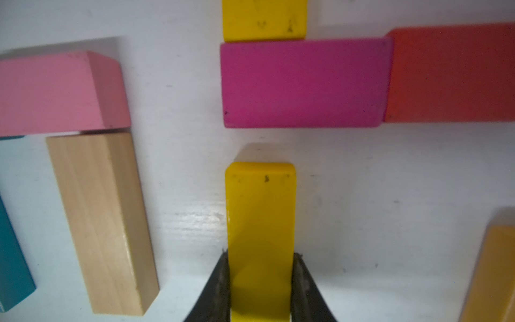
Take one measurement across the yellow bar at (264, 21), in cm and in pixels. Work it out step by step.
Actual span ≈ 3.0 cm
Endpoints: (222, 21), (306, 21)
Span in pixels = 306 − 222 = 84 px
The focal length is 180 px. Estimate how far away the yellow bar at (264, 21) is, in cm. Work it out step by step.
Distance from the camera = focal length × actual span ÷ span in pixels = 180 × 3.0 ÷ 84 = 6.4 cm
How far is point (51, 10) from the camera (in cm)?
8.1
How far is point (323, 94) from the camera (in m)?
0.067
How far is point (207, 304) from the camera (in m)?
0.065
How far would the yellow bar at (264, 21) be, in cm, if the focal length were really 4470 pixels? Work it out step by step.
Distance from the camera = focal length × actual span ÷ span in pixels = 4470 × 3.0 ÷ 84 = 159.6 cm
